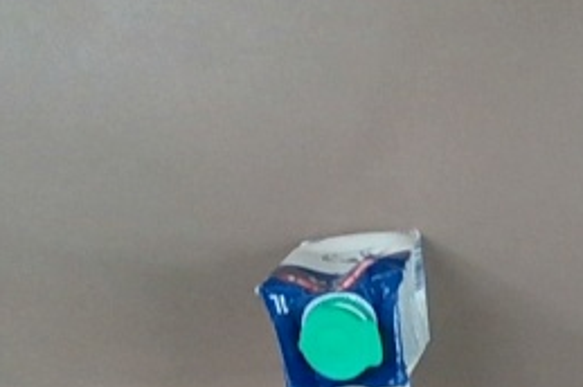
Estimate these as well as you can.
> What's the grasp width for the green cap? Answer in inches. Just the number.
1.3
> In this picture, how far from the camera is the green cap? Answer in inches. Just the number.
13.6
